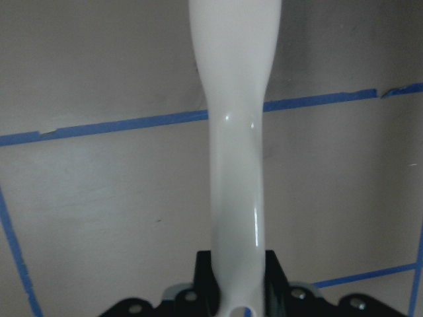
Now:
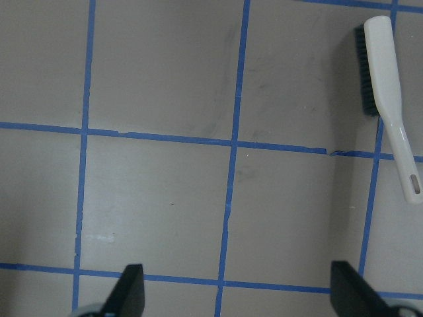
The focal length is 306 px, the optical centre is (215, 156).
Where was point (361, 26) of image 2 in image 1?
out of view
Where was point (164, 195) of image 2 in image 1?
[144, 210]
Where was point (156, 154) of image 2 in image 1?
[114, 155]
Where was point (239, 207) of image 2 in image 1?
hidden
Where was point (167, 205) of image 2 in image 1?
[152, 222]
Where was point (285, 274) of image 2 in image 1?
[330, 267]
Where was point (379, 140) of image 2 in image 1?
out of view
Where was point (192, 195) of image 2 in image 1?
[186, 201]
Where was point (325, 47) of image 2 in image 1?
out of view
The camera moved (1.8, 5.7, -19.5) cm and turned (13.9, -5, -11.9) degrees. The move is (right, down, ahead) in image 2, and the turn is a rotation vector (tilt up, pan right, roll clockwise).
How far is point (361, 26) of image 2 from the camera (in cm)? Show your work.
Same point in image 1: out of view, so can't triangulate
Depth ≈ 48.7 cm
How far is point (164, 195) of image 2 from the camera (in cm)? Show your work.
Same point in image 1: (144, 210)
Lens distortion: small
With the camera's turn undone = (144, 210) rotated by (-13.9, 5, 11.9) degrees = (150, 275)
Disparity in y = 275 - 195 = 80 px
Pixels from centre = 275 - 156 = 119 px
Depth = (focal length × move down - pixels from centre × move ahead) / disparity = (306 × 5.7 - 119 × (-19.5)) / 80 = (1744.2 - (-2320.5)) / 80 = 4064.7 / 80 = 50.8 cm
